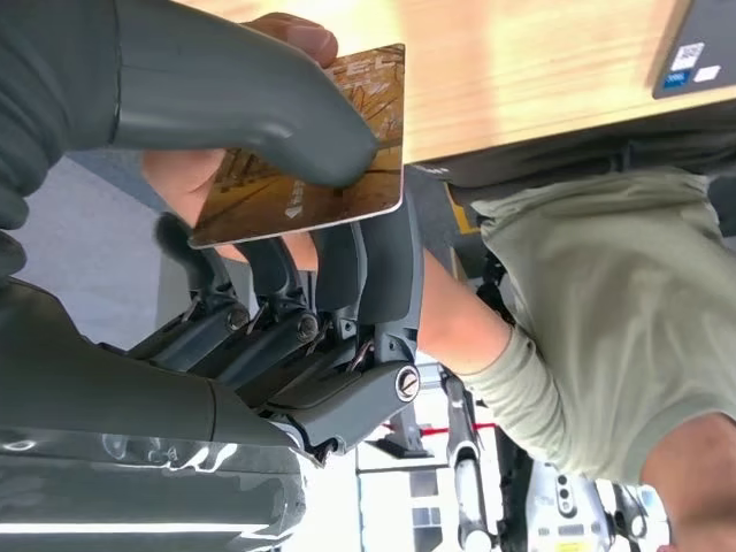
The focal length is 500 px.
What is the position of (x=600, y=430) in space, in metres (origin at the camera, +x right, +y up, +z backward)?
(0.287, -0.190, -0.597)

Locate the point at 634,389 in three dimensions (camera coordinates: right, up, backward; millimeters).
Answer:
(320, -136, -583)

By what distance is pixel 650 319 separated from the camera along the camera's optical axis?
59.4 cm

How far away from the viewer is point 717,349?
570 millimetres

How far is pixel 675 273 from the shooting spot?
610 millimetres

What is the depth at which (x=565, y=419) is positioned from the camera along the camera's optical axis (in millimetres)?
615

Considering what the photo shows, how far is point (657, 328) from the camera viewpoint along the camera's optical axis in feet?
1.936

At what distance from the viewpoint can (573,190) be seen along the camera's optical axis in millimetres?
708

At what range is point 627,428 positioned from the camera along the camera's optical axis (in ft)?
1.913

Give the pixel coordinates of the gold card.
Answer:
(324,205)

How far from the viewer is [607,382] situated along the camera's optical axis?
0.594m
